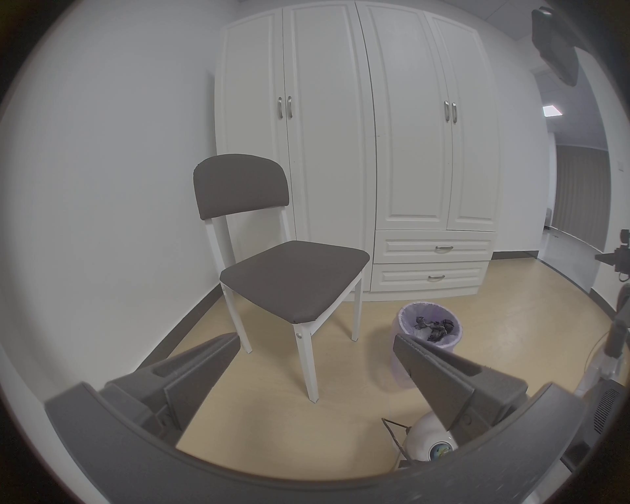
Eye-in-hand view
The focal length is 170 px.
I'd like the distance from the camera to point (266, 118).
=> 0.662 m.
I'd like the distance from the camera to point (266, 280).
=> 0.428 m.
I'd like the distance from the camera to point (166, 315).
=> 0.649 m.
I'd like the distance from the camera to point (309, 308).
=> 0.323 m.
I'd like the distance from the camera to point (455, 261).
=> 0.804 m.
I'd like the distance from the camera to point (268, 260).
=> 0.556 m.
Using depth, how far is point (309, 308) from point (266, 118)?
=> 0.851 m.
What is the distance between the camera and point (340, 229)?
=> 0.832 m.
